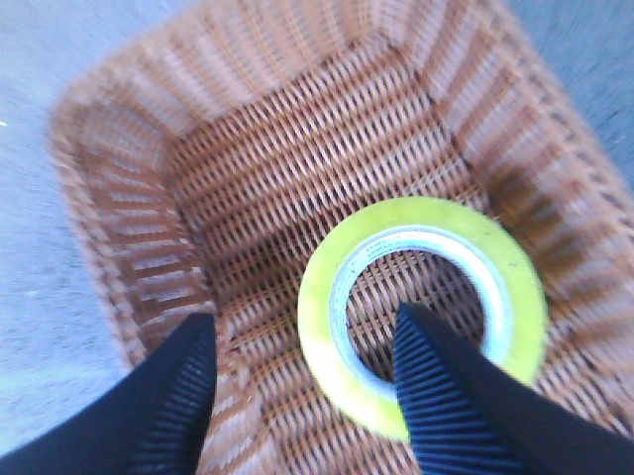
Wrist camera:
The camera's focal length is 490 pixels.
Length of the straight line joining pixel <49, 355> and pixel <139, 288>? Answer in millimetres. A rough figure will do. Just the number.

118

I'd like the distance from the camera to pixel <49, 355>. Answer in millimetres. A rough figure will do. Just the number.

326

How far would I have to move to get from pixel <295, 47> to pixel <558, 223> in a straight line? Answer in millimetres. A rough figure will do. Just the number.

175

